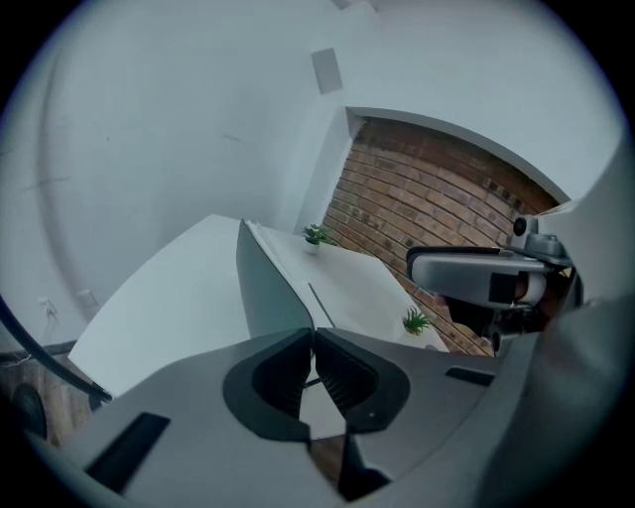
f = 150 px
Camera-wise, the spot at pixel (229, 303) or the spot at pixel (228, 176), which is closer? Reply in plain English.

Between the spot at pixel (229, 303) and the spot at pixel (228, 176), the one more in the foreground is the spot at pixel (229, 303).

Tell me how far into the scene the spot at pixel (227, 145) sits, measured from the camera. Use mm. Reply in plain English.

From where the picture was taken, the spot at pixel (227, 145) is about 487 millimeters away.

If I'm looking through this camera, how far away is the spot at pixel (413, 128), in mm? Reply in plain English.

The picture puts the spot at pixel (413, 128) at a depth of 524 millimeters.

